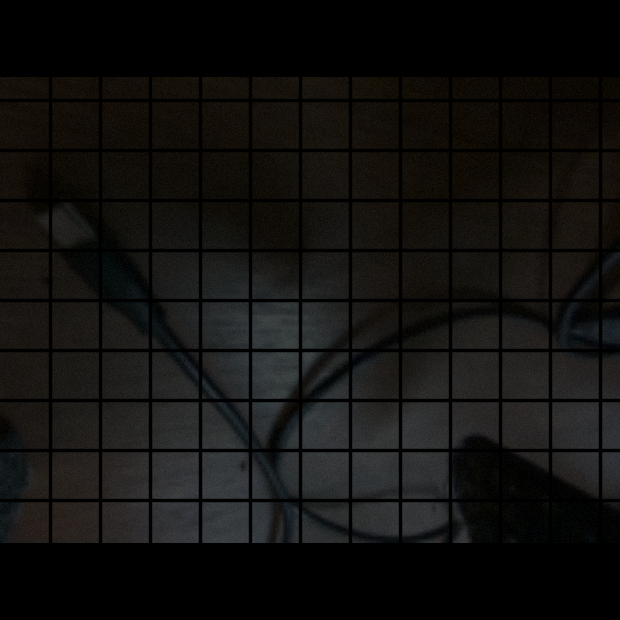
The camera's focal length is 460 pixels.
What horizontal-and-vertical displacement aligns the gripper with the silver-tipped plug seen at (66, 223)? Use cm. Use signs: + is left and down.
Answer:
(3.1, -4.9)
